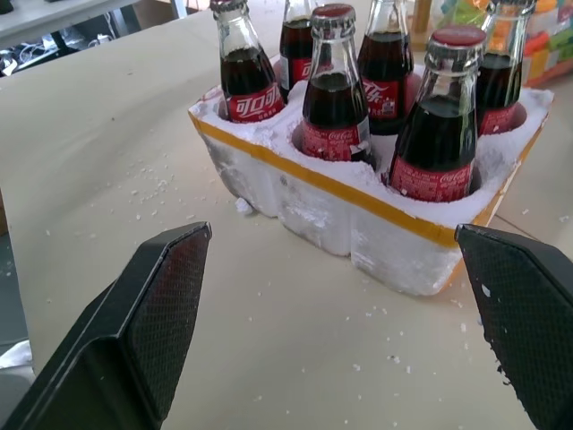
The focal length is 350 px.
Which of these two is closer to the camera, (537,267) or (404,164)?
(537,267)

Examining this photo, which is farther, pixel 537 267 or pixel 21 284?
pixel 21 284

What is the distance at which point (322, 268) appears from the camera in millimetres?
305

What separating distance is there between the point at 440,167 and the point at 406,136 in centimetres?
2.7

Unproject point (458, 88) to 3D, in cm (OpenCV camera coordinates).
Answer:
(9.4, -6.7, 18.5)

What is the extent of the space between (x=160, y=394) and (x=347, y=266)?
0.819ft

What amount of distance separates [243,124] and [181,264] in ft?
0.727

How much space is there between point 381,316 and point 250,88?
0.680ft

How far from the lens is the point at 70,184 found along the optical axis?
0.441m

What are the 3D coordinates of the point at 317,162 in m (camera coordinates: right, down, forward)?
(0.024, -0.036, 0.243)

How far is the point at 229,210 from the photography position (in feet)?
1.202

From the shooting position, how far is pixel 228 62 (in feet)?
0.900

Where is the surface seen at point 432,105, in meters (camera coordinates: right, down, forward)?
(0.083, -0.060, 0.193)

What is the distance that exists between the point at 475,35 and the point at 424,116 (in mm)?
45

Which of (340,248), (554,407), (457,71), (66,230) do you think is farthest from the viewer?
(66,230)

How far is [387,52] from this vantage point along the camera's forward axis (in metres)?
0.266

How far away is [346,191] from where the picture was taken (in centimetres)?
22.7

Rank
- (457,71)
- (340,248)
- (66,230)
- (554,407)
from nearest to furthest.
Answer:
(554,407) < (457,71) < (340,248) < (66,230)

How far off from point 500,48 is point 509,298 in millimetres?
223

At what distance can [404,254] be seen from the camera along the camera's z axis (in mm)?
234

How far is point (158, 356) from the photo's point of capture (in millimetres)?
66

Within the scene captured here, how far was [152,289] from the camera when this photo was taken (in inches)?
2.55
